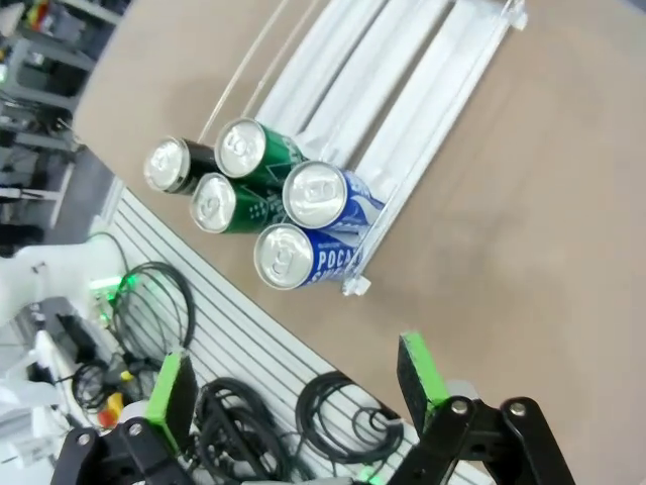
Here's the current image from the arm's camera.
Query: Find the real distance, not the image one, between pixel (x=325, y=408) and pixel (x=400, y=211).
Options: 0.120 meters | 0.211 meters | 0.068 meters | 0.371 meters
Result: 0.371 meters
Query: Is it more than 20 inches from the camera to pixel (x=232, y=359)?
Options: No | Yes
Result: Yes
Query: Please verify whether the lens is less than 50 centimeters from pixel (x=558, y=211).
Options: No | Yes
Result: Yes
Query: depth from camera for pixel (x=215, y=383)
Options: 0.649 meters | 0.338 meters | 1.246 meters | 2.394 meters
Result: 0.649 meters
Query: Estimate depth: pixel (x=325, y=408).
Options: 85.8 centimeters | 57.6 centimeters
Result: 57.6 centimeters
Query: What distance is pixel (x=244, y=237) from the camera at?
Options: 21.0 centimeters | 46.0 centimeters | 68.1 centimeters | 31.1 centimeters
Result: 46.0 centimeters
